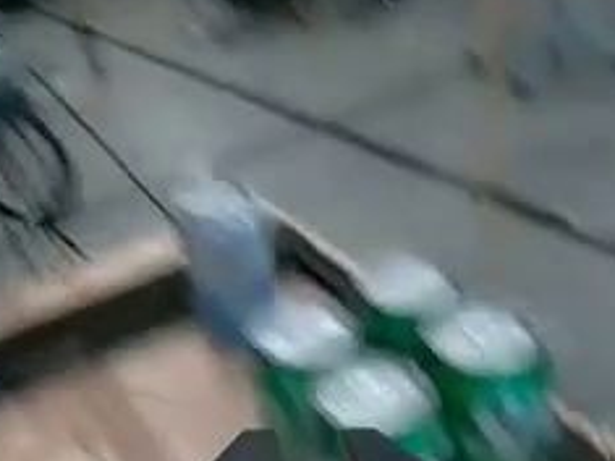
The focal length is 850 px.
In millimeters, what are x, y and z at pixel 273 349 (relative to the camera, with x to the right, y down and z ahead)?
(-18, 63, 446)

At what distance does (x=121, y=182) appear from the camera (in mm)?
3466

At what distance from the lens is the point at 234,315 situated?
2.150 ft

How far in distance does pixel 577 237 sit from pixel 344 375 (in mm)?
2283

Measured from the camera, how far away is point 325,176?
3.231 metres

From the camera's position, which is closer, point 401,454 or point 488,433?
point 401,454

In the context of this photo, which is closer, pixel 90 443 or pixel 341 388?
pixel 341 388

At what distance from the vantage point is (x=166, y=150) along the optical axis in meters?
3.711

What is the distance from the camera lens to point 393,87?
3981 millimetres

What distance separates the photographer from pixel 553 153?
10.172 feet

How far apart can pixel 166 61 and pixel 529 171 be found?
102.86 inches

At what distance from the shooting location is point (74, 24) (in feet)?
18.257

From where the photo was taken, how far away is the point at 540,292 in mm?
2333

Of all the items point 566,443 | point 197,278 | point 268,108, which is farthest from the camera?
point 268,108

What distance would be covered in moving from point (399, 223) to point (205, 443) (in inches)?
89.57

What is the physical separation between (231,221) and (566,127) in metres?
2.862

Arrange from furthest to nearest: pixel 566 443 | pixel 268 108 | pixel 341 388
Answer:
pixel 268 108, pixel 566 443, pixel 341 388

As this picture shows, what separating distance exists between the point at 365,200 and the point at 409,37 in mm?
1825

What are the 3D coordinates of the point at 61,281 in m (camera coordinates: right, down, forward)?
(-0.236, 0.049, 0.801)

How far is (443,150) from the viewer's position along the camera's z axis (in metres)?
3.279

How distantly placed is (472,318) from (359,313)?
64 millimetres

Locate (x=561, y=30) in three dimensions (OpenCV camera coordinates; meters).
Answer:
(1.041, -0.816, 3.759)

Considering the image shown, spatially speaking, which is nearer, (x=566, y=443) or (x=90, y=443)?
(x=566, y=443)
